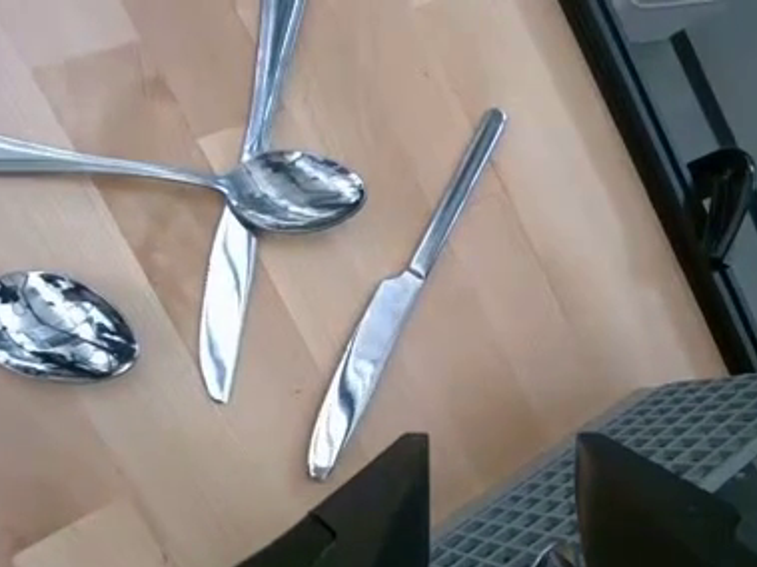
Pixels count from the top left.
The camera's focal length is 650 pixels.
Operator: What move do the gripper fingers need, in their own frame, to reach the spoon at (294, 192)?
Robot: Left 7.6 centimeters / up 2.2 centimeters / forward 19.3 centimeters
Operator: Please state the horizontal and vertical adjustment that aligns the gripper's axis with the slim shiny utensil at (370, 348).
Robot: Left 4.6 centimeters / down 5.1 centimeters
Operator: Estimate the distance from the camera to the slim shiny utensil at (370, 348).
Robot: Approx. 31.2 centimeters
